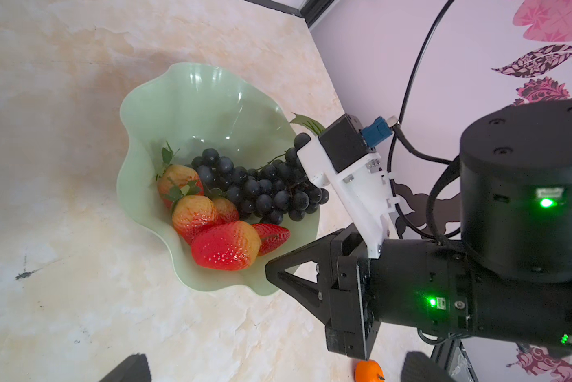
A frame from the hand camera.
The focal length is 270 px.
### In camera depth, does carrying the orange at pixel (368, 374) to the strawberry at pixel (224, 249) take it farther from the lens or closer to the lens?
Closer.

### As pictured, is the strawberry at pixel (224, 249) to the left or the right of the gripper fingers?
Left.

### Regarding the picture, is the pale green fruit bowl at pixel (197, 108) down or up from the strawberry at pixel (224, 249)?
Up.

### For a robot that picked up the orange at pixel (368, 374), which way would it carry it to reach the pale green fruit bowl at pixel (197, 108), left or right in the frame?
Left.

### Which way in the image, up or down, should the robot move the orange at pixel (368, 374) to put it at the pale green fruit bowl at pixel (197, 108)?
Up.

